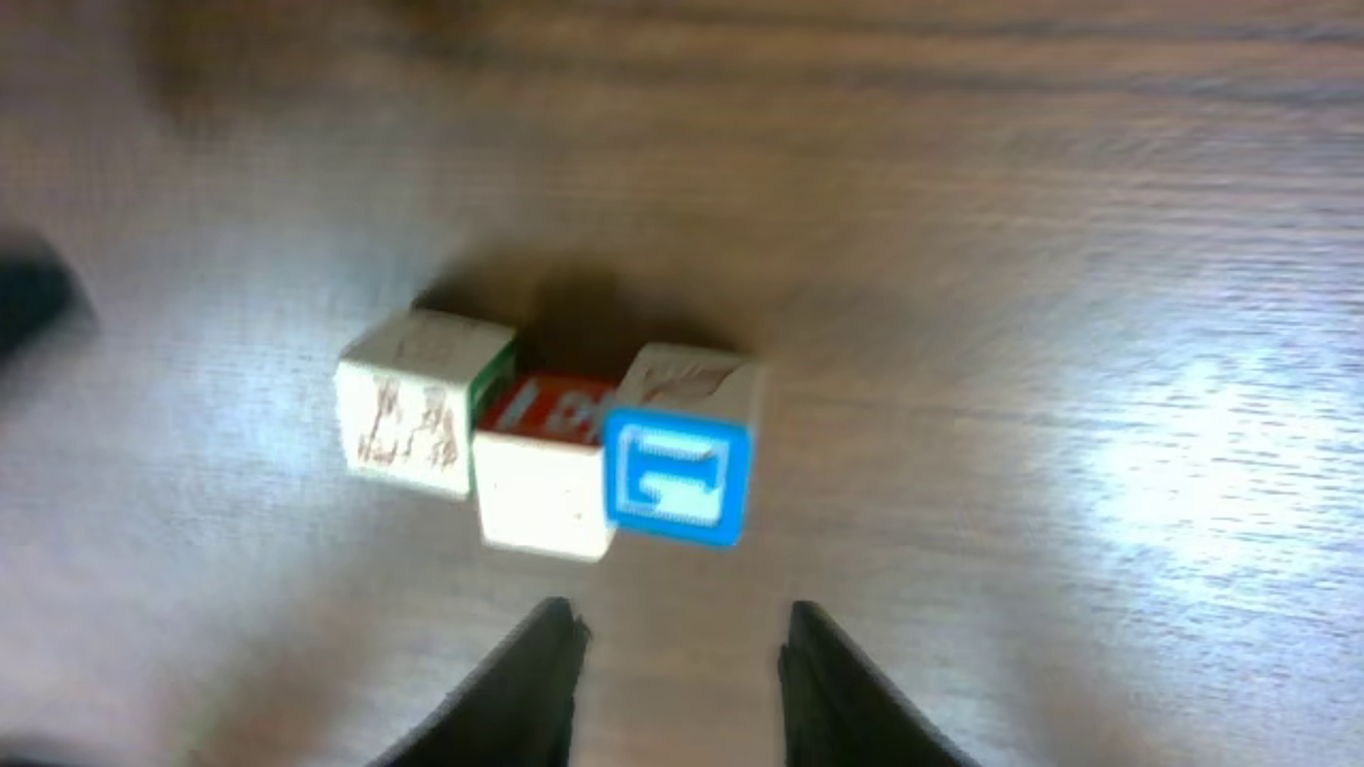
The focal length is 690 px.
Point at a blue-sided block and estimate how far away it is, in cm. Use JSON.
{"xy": [678, 457], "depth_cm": 14.1}
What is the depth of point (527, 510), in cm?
15.6
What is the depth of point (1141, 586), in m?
0.172
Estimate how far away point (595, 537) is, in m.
0.156
